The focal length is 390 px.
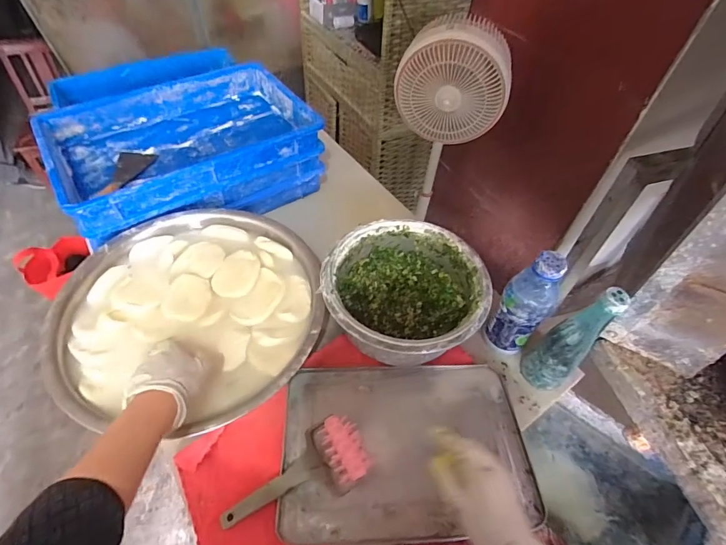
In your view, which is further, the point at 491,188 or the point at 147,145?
the point at 491,188

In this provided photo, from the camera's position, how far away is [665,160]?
2.566ft

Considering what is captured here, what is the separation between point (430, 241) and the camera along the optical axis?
0.68 m

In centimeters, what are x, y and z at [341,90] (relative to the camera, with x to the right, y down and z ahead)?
(-7.8, -65.8, 141.7)

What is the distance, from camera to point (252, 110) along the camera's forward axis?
893 millimetres

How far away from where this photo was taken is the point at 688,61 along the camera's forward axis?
70.9 centimetres

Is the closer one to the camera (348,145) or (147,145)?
(147,145)

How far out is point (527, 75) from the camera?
3.818 feet

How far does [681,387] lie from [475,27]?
752 mm

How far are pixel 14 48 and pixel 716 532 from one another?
255.8 cm

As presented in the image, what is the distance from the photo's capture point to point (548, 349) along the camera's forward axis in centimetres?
56.1

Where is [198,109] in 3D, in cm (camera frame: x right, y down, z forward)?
(-36.8, -36.5, 87.7)

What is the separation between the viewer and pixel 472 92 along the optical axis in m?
0.85

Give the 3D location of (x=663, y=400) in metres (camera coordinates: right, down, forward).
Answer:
(0.402, 0.171, 0.525)

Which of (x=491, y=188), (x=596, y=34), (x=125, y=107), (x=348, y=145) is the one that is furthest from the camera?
(x=348, y=145)

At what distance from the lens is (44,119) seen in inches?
28.78

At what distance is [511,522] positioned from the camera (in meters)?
0.40

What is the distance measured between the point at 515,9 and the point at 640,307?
1.04 metres

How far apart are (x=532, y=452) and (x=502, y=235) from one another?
29.77 inches

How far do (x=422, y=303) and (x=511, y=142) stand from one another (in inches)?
33.44

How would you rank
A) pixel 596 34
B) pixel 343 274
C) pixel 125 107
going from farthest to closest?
pixel 596 34
pixel 125 107
pixel 343 274

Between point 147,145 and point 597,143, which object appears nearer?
point 147,145

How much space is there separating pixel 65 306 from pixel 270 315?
290mm
